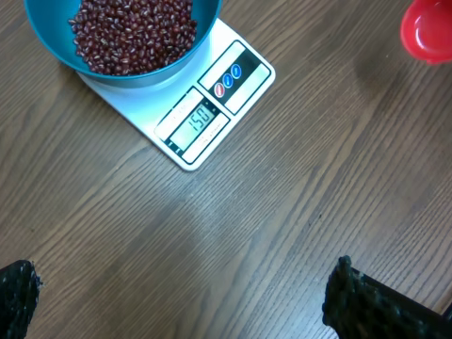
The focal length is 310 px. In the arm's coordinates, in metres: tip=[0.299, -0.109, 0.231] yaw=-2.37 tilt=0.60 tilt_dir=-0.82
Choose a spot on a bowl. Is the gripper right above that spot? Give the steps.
Bowl: pixel (55, 14)
Spot straight below the gripper: (182, 234)
Gap right in the picture ≈ -0.122 m
Gap up in the picture ≈ 0.206 m
Picture right, in the arm's axes = (cos(yaw), sin(yaw)) = (cos(-2.37), sin(-2.37)) = (-0.717, -0.697)
Picture up, in the arm's axes = (-sin(yaw), cos(yaw)) = (0.697, -0.717)
Move = gap right * picture right + gap up * picture up = -0.122 * (-0.717, -0.697) + 0.206 * (0.697, -0.717) = (0.231, -0.063) m
Target = tip + move = (0.299, -0.109) + (0.231, -0.063) = (0.530, -0.172) m
Distance to move = sqrt(0.231^2 + (-0.063)^2) = 0.239 m
Lined up (within 0.02 m)? 0.239 >= 0.02, so no
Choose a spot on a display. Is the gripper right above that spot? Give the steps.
Display: pixel (201, 117)
Spot straight below the gripper: (182, 234)
Gap right in the picture ≈ 0.018 m
Gap up in the picture ≈ 0.125 m
Picture right, in the arm's axes = (cos(yaw), sin(yaw)) = (cos(-2.37), sin(-2.37)) = (-0.717, -0.697)
Picture up, in the arm's axes = (-sin(yaw), cos(yaw)) = (0.697, -0.717)
Move = gap right * picture right + gap up * picture up = 0.018 * (-0.717, -0.697) + 0.125 * (0.697, -0.717) = (0.074, -0.102) m
Target = tip + move = (0.299, -0.109) + (0.074, -0.102) = (0.373, -0.211) m
Distance to move = sqrt(0.074^2 + (-0.102)^2) = 0.126 m
Lined up (within 0.02 m)? 0.126 >= 0.02, so no
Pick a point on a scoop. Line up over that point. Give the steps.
Scoop: pixel (443, 24)
Spot straight below the gripper: (182, 234)
Gap right in the picture ≈ 0.231 m
Gap up in the picture ≈ 0.189 m
Picture right, in the arm's axes = (cos(yaw), sin(yaw)) = (cos(-2.37), sin(-2.37)) = (-0.717, -0.697)
Picture up, in the arm's axes = (-sin(yaw), cos(yaw)) = (0.697, -0.717)
Move = gap right * picture right + gap up * picture up = 0.231 * (-0.717, -0.697) + 0.189 * (0.697, -0.717) = (-0.034, -0.297) m
Target = tip + move = (0.299, -0.109) + (-0.034, -0.297) = (0.265, -0.406) m
Distance to move = sqrt((-0.034)^2 + (-0.297)^2) = 0.299 m
Lined up before moving (within 0.02 m)? 0.299 >= 0.02, so no
